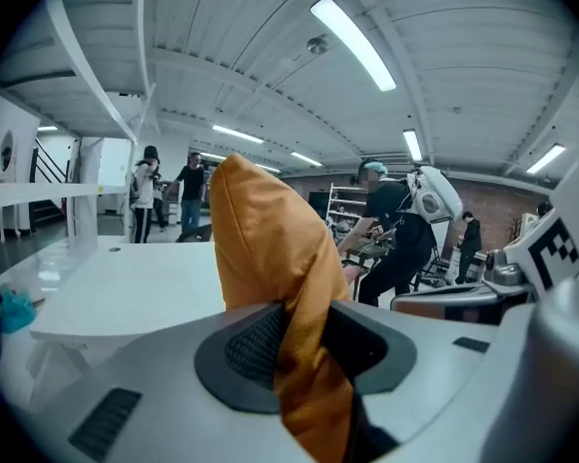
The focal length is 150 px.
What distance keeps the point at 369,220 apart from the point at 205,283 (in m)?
0.98

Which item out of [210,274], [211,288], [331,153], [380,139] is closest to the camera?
[211,288]

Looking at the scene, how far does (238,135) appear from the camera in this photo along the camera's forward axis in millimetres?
2970

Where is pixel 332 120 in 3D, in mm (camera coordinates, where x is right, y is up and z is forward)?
(847, 2253, 2547)

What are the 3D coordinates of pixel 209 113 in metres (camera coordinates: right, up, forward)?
(-1.851, 2.635, 2.672)

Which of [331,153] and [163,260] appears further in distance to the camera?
[331,153]

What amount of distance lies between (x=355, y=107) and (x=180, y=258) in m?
3.06

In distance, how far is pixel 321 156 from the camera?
4.60m

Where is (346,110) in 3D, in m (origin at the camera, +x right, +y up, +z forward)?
(0.989, 2.163, 2.124)

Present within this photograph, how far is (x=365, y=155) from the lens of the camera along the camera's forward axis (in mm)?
3697

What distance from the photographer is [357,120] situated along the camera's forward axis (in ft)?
7.64

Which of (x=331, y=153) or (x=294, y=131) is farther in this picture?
(x=331, y=153)

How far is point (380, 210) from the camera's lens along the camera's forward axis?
0.88 metres

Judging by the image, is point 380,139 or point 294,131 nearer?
point 380,139

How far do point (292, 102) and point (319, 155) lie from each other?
2627 mm

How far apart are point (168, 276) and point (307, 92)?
2848mm

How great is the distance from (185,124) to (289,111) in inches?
101.50

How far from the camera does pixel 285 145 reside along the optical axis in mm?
4277

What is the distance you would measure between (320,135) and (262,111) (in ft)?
4.96

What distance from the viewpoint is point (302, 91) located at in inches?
73.13

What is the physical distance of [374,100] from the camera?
1.66m

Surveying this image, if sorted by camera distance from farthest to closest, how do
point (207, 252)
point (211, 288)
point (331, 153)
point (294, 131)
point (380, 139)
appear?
point (331, 153) > point (294, 131) > point (380, 139) > point (207, 252) > point (211, 288)

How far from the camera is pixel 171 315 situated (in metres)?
0.27
